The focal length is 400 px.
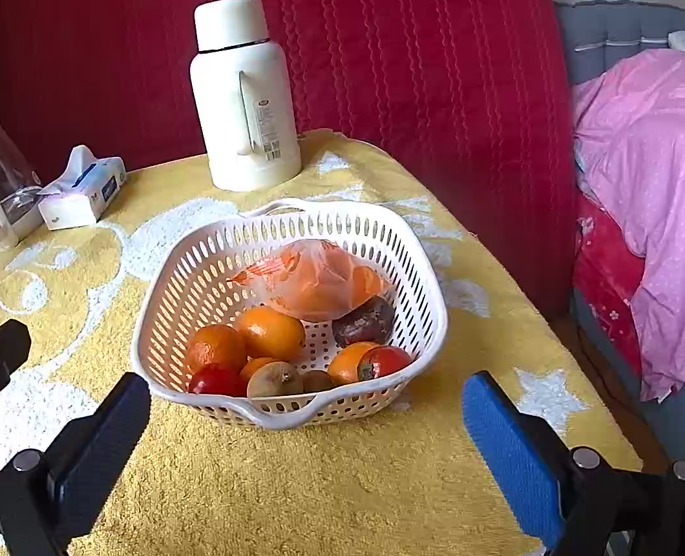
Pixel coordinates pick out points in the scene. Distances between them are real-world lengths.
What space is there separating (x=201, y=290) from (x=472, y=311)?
0.671ft

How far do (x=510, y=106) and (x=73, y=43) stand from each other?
3.990 feet

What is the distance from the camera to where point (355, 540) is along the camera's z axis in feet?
0.548

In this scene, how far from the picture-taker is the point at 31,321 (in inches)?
12.09

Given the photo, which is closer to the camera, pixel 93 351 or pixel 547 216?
pixel 93 351

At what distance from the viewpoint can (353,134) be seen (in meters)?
0.960

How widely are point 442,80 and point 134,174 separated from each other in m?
0.786

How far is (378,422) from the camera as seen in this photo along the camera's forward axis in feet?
0.738

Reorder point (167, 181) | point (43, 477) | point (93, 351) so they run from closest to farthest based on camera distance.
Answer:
point (43, 477) → point (93, 351) → point (167, 181)

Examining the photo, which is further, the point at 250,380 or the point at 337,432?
the point at 337,432

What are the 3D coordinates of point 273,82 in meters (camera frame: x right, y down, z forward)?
(-0.079, -0.234, 0.430)

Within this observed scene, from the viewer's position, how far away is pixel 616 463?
0.591 ft

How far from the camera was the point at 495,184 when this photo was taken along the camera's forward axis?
1.036 meters

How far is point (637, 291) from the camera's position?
807 mm

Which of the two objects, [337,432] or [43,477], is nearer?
[43,477]

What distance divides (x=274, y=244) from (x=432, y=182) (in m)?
0.812

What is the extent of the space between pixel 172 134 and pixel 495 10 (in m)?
0.952

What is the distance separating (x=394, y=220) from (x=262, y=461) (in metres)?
0.176

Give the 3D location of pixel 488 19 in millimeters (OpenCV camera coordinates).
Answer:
(422, -700, 868)

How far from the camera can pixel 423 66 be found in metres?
0.908

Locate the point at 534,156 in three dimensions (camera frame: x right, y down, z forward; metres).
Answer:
(0.562, -0.343, 1.017)

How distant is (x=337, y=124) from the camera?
3.107 ft

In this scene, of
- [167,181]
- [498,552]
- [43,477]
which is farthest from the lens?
[167,181]
